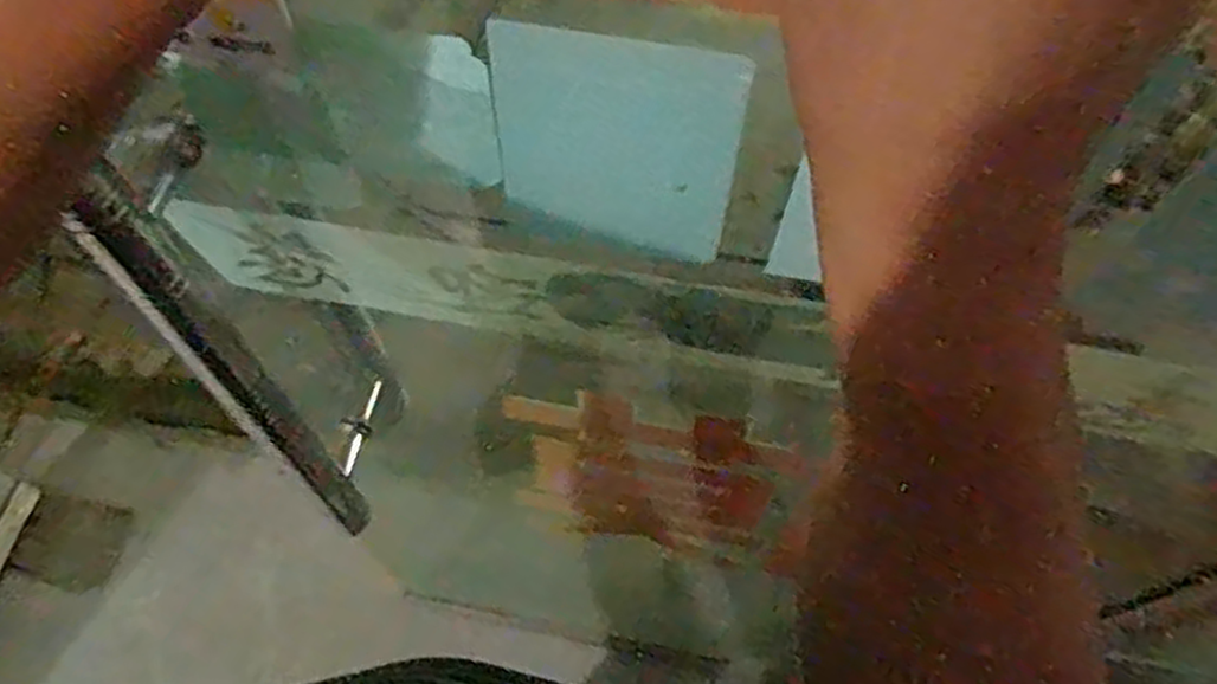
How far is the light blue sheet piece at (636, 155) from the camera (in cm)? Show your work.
Endpoints: (491, 98), (742, 145)
Physical span ≈ 11.8 cm
Apparent span = √((742 − 491)² + (145 − 98)²) = 255 px
Focal length ≈ 860 px
Depth = focal length × physical span / apparent span = 860 × 11.8 / 255 = 39.8 cm
